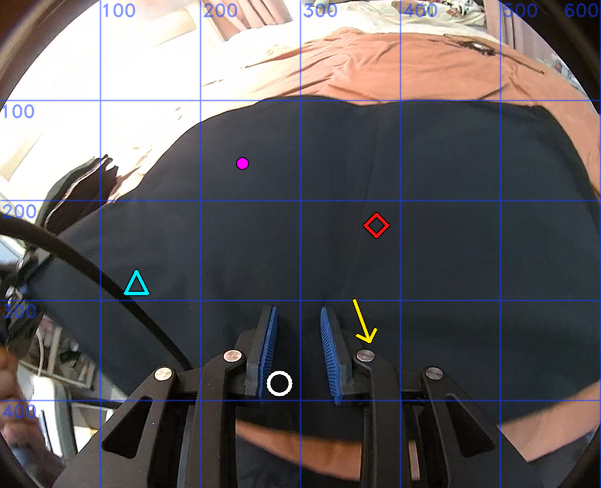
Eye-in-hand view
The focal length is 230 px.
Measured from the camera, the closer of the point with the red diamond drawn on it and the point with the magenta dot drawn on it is the point with the red diamond drawn on it.
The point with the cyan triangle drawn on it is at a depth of 14 centimetres.
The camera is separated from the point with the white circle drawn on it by 10 centimetres.
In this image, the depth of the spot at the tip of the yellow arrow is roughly 11 centimetres.
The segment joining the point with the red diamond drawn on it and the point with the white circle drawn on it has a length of 10 centimetres.
